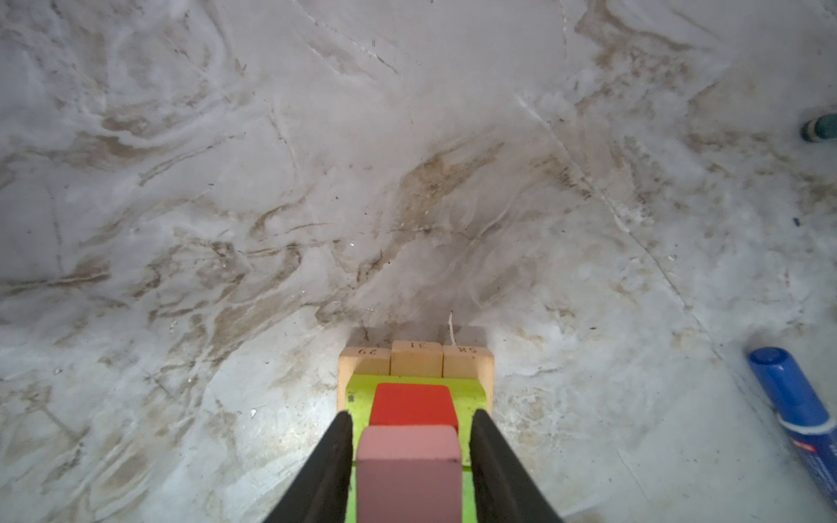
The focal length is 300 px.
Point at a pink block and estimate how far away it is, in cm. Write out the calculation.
Pixel: (408, 458)
Edge pixels: (356, 474), (461, 474)
Apparent span = 461 - 356 = 105 px
True span ≈ 2.8 cm
Depth = focal length * true span / apparent span = 300 * 2.8 / 105 = 8.0 cm
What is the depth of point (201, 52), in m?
0.149
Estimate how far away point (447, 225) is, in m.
0.152
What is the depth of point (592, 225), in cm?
15.3
